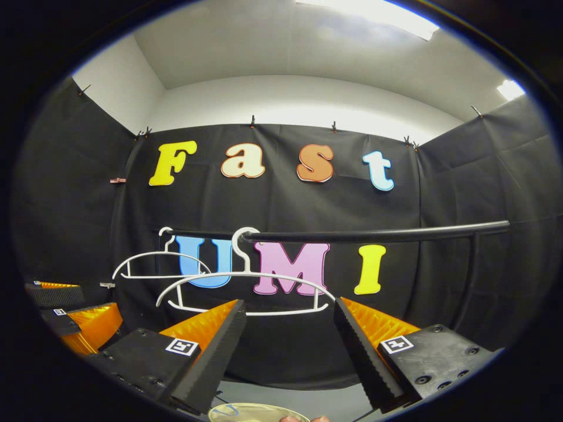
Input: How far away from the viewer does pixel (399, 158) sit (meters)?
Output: 1.029 meters
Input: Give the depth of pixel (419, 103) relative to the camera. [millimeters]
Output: 1539 millimeters
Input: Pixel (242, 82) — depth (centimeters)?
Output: 126.2 centimeters
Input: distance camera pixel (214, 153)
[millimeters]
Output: 989 millimeters
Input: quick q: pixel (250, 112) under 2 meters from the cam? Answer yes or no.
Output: yes
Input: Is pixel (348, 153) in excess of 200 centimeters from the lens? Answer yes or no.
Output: no
